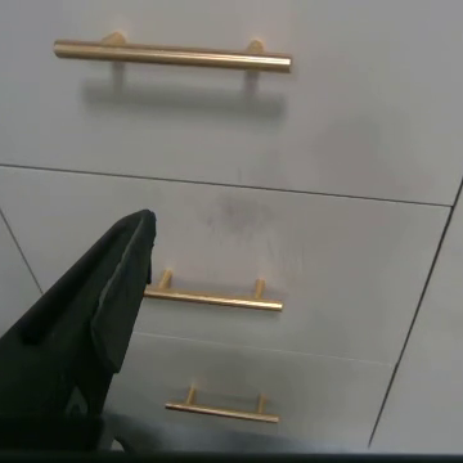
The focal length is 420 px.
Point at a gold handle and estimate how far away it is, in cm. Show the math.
Pixel: (108, 50)
Edges: (56, 42), (291, 58)
Size in pixels = √((291 - 56)² + (58 - 42)²) = 236 px
Real size ≈ 13.9 cm
Depth = focal length · real size / size in pixels = 420 · 13.9 / 236 = 24.7 cm
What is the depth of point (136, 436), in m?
0.715
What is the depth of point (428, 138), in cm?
29.4
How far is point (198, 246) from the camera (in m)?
0.385
